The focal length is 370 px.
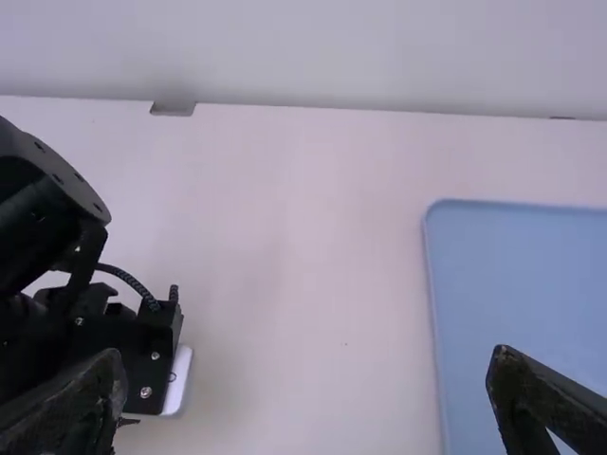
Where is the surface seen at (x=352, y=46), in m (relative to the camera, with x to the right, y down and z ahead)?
(0.063, -0.245, 0.490)

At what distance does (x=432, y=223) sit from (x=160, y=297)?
30.3cm

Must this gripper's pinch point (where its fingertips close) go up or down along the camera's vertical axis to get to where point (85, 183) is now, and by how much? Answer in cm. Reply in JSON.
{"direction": "up", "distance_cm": 6.3}

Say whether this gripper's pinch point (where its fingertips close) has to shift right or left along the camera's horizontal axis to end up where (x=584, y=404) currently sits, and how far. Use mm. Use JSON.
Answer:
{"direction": "right", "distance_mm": 48}

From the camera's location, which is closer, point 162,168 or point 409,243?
point 409,243

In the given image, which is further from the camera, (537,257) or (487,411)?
(537,257)

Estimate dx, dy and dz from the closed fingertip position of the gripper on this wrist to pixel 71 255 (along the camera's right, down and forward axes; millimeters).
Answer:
(-122, -22, 98)

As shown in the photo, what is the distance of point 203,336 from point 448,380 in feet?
0.74

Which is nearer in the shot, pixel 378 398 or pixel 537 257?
pixel 378 398

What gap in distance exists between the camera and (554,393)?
0.07 metres

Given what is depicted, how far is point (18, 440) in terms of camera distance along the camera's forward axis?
0.06 metres

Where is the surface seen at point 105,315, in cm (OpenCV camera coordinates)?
(-12.7, 5.3, 23.6)

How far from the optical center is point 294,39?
48.8 centimetres

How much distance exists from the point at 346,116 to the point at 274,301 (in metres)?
0.30

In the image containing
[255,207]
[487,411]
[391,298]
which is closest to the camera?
[487,411]

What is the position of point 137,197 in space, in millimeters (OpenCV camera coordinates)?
(-204, -42, 451)

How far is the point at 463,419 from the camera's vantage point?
307 millimetres

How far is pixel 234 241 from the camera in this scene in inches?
16.27

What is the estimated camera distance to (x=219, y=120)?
53.0cm

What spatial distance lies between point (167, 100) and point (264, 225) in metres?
0.30

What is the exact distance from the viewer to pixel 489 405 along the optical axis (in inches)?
12.33

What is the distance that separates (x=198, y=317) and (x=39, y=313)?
0.537ft

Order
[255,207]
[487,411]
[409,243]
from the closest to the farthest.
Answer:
[487,411]
[409,243]
[255,207]

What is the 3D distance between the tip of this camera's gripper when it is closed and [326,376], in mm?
254

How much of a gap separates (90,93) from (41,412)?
25.33 inches

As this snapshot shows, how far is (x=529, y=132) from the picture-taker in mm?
510

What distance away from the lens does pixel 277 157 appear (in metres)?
0.49
